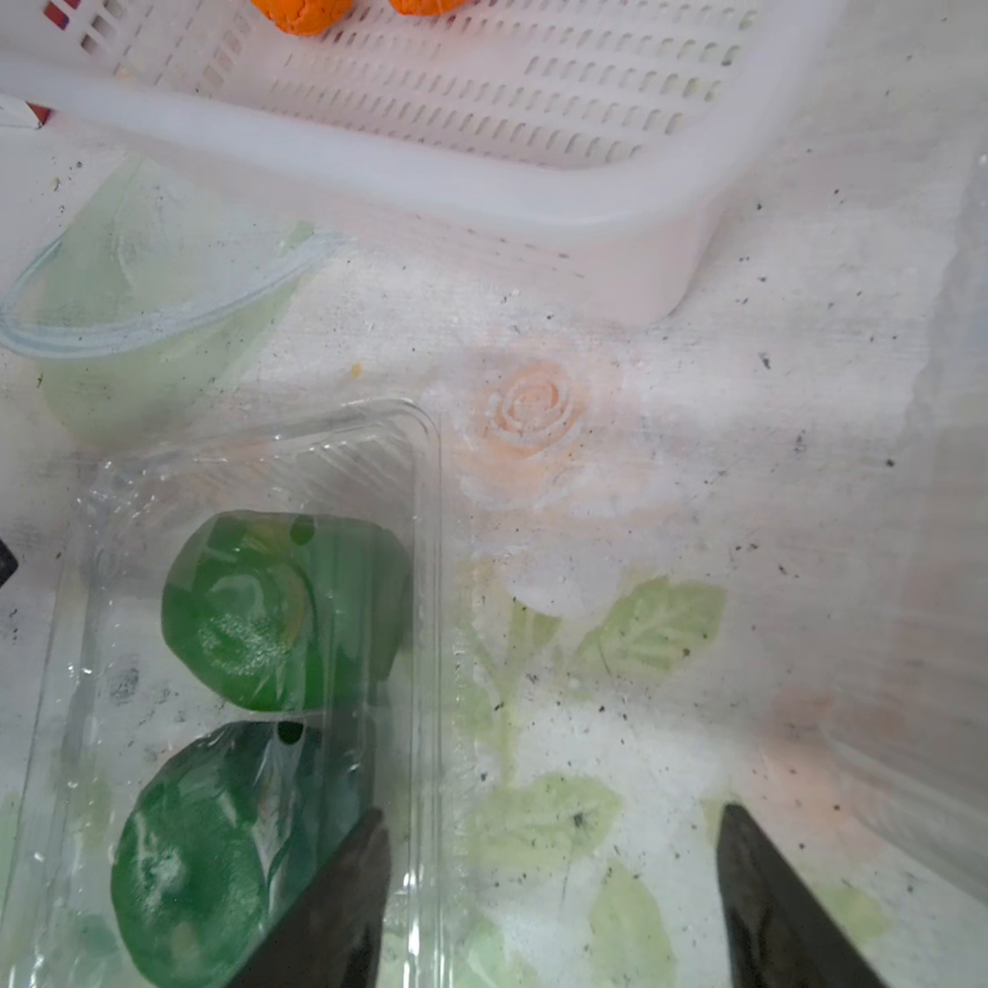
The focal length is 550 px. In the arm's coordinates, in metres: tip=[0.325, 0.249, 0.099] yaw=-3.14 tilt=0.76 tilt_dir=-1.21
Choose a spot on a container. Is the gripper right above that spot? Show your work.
Container: at (351, 464)
Where the gripper would land: (639, 751)
Gap right in the picture ≈ -0.119 m
Gap up in the picture ≈ 0.100 m
Picture right, in the arm's axes = (cos(yaw), sin(yaw)) = (cos(-3.14), sin(-3.14)) = (-1.000, -0.002)
Picture up, in the arm's axes = (-sin(yaw), cos(yaw)) = (0.002, -1.000)
Move = gap right × picture right + gap up × picture up = -0.119 × (-1.000, -0.002) + 0.100 × (0.002, -1.000) = (0.119, -0.100) m
Target = tip + move = (0.325, 0.249) + (0.119, -0.100) = (0.444, 0.149) m
Distance to move = √(0.119² + (-0.100)²) = 0.155 m
Lined up (within 0.02 m)? 0.155 ≥ 0.02, so no
